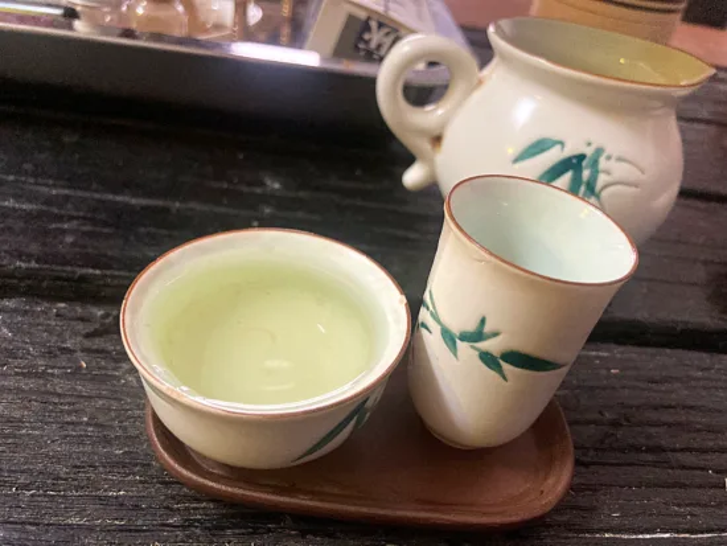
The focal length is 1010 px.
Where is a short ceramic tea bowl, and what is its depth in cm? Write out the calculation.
Pixel: (276, 419)
Endpoints: (144, 388), (409, 319)
Apparent size = sqrt((409 - 144)^2 + (388 - 319)^2) = 274 px
Physical size: about 5.8 cm
Distance = focal length * physical size / apparent size = 1010 * 5.8 / 274 = 21.4 cm
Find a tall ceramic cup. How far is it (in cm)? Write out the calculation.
Pixel: (509, 306)
Endpoints: (448, 443), (559, 189)
Apparent size = sqrt((559 - 448)^2 + (443 - 189)^2) = 277 px
Physical size: about 6.2 cm
Distance = focal length * physical size / apparent size = 1010 * 6.2 / 277 = 22.6 cm
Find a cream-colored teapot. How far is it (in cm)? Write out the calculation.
Pixel: (551, 115)
Endpoints: (377, 91), (678, 131)
Apparent size = sqrt((678 - 377)^2 + (131 - 91)^2) = 304 px
Physical size: about 8.2 cm
Distance = focal length * physical size / apparent size = 1010 * 8.2 / 304 = 27.2 cm
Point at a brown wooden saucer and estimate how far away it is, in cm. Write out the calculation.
Pixel: (397, 473)
Endpoints: (163, 466), (571, 473)
Apparent size = sqrt((571 - 163)^2 + (473 - 466)^2) = 408 px
Physical size: about 9.3 cm
Distance = focal length * physical size / apparent size = 1010 * 9.3 / 408 = 23.0 cm
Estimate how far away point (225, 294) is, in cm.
25.0
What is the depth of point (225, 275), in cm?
25.0
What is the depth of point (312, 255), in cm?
25.3
